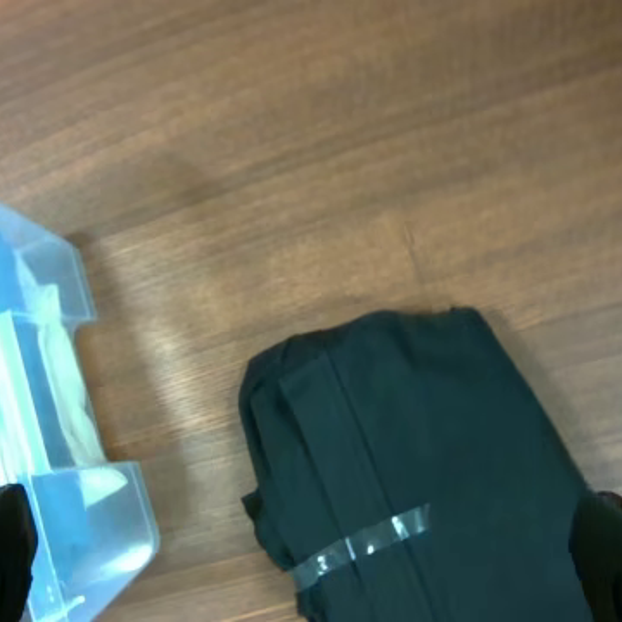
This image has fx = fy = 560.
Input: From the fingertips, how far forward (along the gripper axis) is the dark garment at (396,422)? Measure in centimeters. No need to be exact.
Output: 18 centimeters.
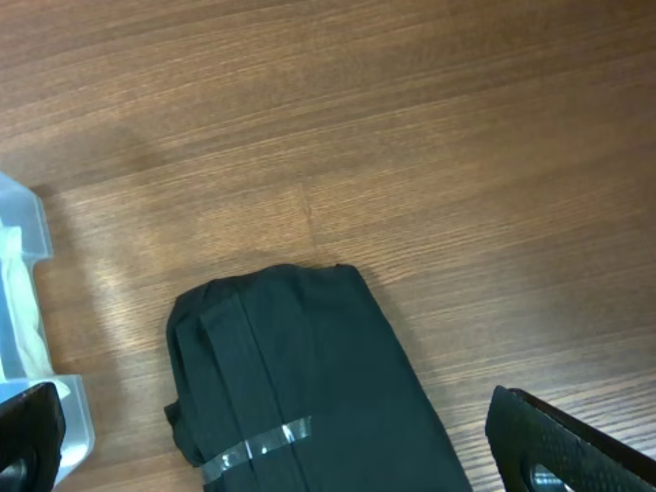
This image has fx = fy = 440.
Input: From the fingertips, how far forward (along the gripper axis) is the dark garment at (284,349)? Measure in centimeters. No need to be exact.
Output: 18 centimeters.
